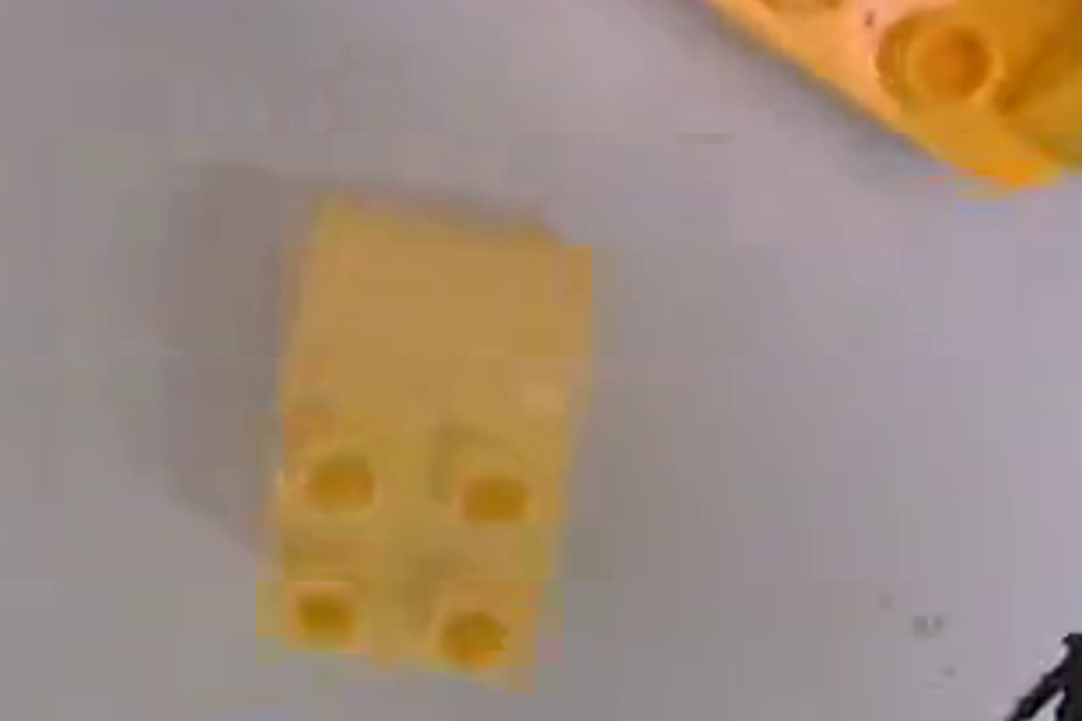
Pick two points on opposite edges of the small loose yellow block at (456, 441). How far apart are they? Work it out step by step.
Physical size ≈ 3.2 cm
Endpoints: (280, 418), (568, 457)
Size in the image = sqrt((568 - 280)^2 + (457 - 418)^2) = 291 px
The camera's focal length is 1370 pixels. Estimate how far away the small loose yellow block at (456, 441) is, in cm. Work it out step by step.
Distance = focal length * physical size / size in the image = 1370 * 3.2 / 291 = 15.1 cm
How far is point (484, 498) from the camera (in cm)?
15.4
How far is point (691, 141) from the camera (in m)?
0.164
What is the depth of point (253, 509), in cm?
17.9
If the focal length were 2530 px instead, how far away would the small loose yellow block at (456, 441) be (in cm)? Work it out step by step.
Distance = focal length * physical size / size in the image = 2530 * 3.2 / 291 = 27.8 cm
